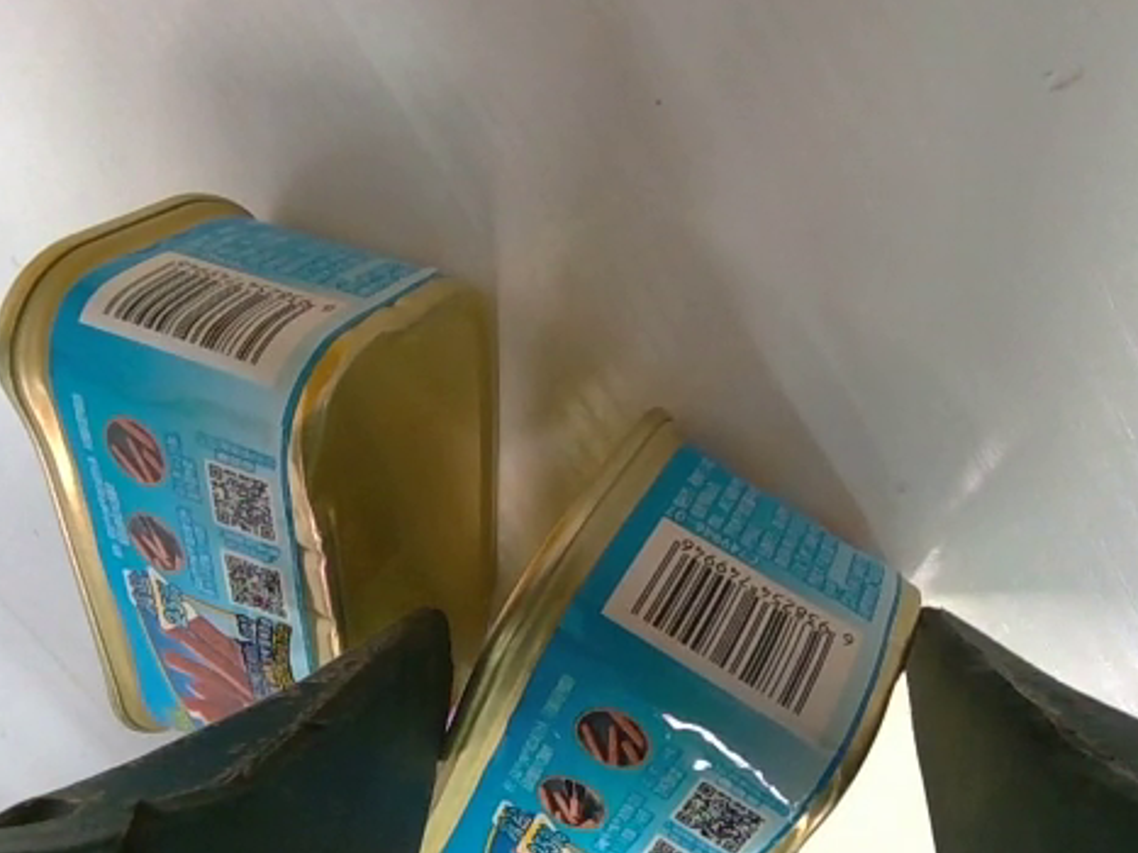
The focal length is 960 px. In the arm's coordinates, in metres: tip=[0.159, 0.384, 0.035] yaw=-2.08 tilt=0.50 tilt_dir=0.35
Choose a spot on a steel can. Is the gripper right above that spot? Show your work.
Steel can: at (257, 400)
Spot straight below the gripper: (678, 624)
Offset right in the image ~ -0.051 m
Offset up in the image ~ 0.039 m
Image right, in the arm's axes = (cos(yaw), sin(yaw)) = (cos(-2.08), sin(-2.08)) = (-0.487, -0.873)
Image up, in the arm's axes = (-sin(yaw), cos(yaw)) = (0.873, -0.487)
Move = offset right * image right + offset up * image up = -0.051 * (-0.487, -0.873) + 0.039 * (0.873, -0.487) = (0.059, 0.026) m
Target = tip + move = (0.159, 0.384) + (0.059, 0.026) = (0.218, 0.410) m
Length of the move = sqrt(0.059**2 + 0.026**2) = 0.064 m
Lined up (within 0.02 m)? 0.064 >= 0.02, so no
